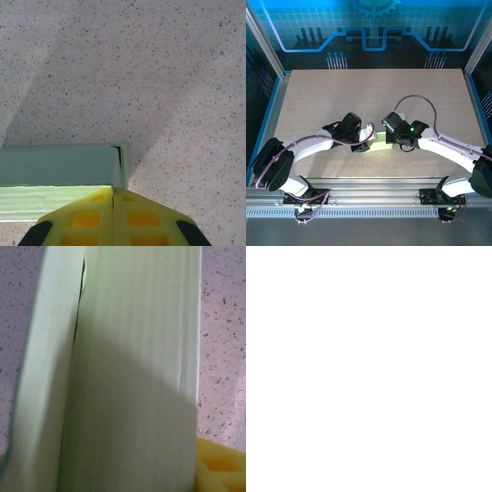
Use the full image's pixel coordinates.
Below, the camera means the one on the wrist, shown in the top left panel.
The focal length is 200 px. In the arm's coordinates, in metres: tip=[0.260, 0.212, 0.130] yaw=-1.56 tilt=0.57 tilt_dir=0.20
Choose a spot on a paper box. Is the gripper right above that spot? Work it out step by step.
Paper box: pixel (38, 166)
Going straight down, the gripper lands at: (126, 171)
Error right in the image ≈ -0.050 m
Error up in the image ≈ 0.013 m
Image right, in the arm's axes = (cos(yaw), sin(yaw)) = (cos(-1.56), sin(-1.56)) = (0.011, -1.000)
Image up, in the arm's axes = (-sin(yaw), cos(yaw)) = (1.000, 0.011)
Move = error right · image right + error up · image up = -0.050 · (0.011, -1.000) + 0.013 · (1.000, 0.011) = (0.012, 0.050) m
Target = tip + move = (0.260, 0.212) + (0.012, 0.050) = (0.272, 0.262) m
Distance to move = √(0.012² + 0.050²) = 0.051 m
Lined up (within 0.02 m)? 0.051 ≥ 0.02, so no
